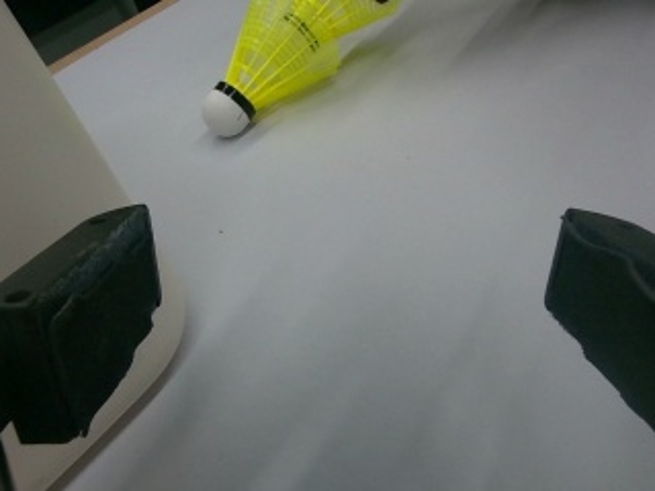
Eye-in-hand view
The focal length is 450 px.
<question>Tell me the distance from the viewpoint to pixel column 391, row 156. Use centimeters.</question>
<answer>approx. 21.7 cm</answer>
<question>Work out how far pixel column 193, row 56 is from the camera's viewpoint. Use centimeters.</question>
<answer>approx. 35.4 cm</answer>
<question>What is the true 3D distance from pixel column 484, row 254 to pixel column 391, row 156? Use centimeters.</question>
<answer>approx. 7.4 cm</answer>
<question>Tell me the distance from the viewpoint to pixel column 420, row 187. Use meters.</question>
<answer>approx. 0.198 m</answer>
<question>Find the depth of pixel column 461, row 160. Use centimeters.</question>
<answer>approx. 20.5 cm</answer>
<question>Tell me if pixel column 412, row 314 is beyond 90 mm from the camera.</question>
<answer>yes</answer>
